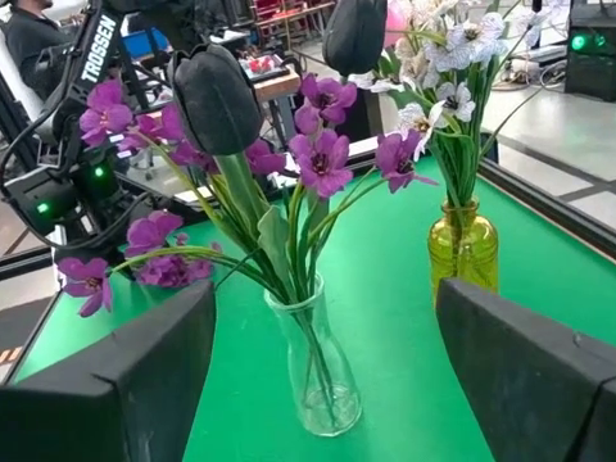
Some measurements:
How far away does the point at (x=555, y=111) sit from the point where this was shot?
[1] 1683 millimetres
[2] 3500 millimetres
[2] 3500 millimetres
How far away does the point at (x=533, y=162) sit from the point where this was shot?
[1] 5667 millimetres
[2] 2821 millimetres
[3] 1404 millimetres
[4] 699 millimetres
[2] 2821 millimetres
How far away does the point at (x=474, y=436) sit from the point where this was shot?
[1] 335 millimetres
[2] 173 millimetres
[1] 335 millimetres
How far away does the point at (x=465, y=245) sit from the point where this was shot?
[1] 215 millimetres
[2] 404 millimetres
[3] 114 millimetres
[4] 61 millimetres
[2] 404 millimetres
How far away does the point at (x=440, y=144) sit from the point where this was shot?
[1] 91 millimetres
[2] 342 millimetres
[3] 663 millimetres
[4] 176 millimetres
[2] 342 millimetres
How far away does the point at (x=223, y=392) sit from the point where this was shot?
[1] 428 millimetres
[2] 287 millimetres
[1] 428 millimetres
